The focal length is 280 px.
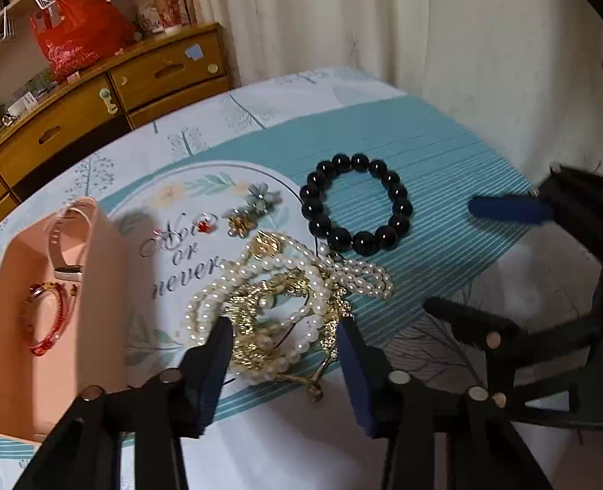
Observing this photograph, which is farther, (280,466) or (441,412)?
(280,466)

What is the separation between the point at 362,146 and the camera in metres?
0.24

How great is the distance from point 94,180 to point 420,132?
1.215 feet

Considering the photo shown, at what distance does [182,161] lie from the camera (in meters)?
0.25

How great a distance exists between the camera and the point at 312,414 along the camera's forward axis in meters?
0.12

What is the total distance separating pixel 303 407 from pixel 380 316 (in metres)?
0.07

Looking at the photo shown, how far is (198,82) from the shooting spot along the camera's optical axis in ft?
2.27

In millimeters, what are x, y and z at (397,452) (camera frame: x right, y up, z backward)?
(23, -47, -48)

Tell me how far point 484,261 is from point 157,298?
0.23m

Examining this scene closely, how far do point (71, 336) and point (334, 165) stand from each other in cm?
24.2

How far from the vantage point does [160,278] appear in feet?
0.55

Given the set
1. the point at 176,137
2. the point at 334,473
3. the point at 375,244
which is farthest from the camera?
the point at 176,137

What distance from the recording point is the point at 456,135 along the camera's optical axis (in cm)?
26.1

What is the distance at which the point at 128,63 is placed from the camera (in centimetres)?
53.0

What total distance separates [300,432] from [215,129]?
0.962ft

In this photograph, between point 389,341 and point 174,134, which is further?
point 174,134

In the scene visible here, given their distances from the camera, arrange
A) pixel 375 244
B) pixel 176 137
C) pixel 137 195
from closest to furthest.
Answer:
pixel 375 244
pixel 137 195
pixel 176 137

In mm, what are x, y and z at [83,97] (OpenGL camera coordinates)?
(-602, 431, -512)

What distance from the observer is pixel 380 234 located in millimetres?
169

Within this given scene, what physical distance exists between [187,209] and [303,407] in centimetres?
16.7

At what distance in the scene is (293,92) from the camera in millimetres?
325

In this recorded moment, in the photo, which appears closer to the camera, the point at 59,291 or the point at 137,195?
the point at 59,291

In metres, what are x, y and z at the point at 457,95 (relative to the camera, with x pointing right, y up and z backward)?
(0.191, 0.180, -0.258)
